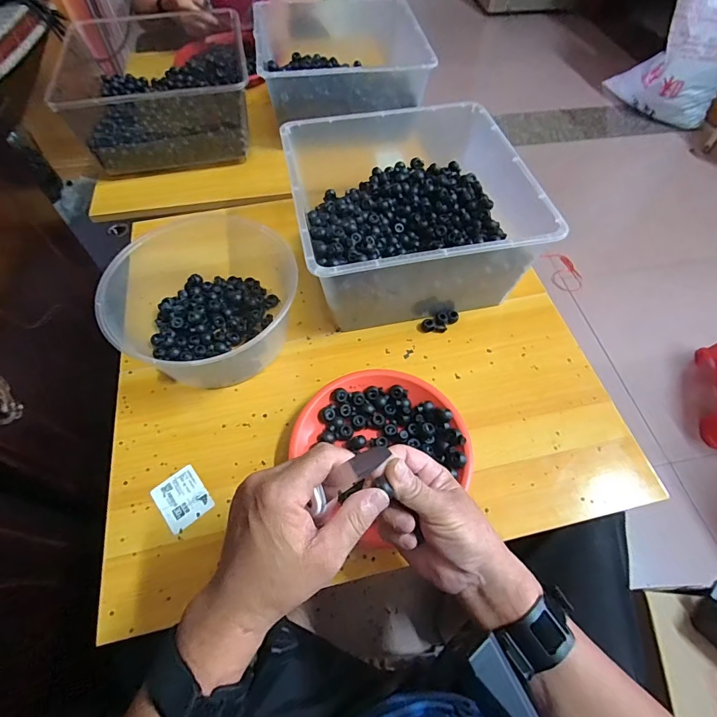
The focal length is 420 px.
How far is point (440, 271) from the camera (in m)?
0.534
